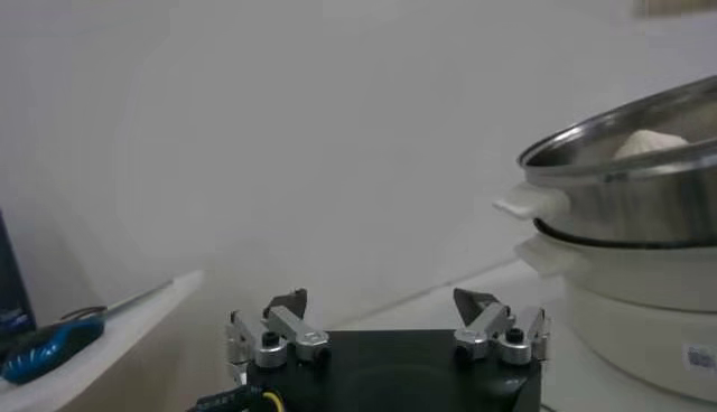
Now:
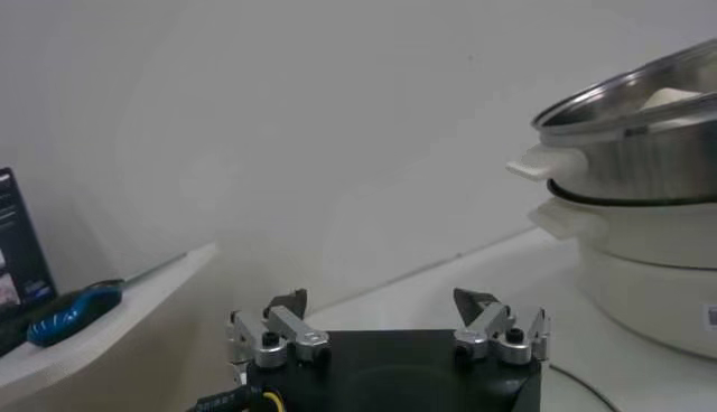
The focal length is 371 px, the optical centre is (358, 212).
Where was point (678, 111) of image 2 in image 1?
[656, 159]
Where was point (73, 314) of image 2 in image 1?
[52, 348]
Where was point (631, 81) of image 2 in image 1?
[609, 121]
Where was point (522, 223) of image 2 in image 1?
[505, 253]
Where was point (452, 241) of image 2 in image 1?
[440, 269]
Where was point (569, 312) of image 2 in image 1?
[556, 347]
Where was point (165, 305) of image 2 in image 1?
[148, 333]
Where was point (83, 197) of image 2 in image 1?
[68, 222]
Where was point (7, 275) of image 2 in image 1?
out of view
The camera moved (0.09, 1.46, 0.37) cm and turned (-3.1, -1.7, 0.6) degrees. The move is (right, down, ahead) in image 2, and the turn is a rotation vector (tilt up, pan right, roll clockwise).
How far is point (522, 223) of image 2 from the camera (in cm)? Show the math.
In image 1: (505, 253)
Lens distortion: small
Without the rotation = (505, 253) rotated by (3.1, 1.7, -0.6) degrees = (518, 232)
Parallax in y = 232 − 223 = 9 px, too small to triangulate
Depth ≈ 66.7 cm
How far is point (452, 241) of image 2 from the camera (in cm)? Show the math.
In image 1: (440, 269)
Lens distortion: small
Without the rotation = (440, 269) rotated by (3.1, 1.7, -0.6) degrees = (452, 248)
Parallax in y = 248 − 241 = 7 px, too small to triangulate
Depth ≈ 68.1 cm
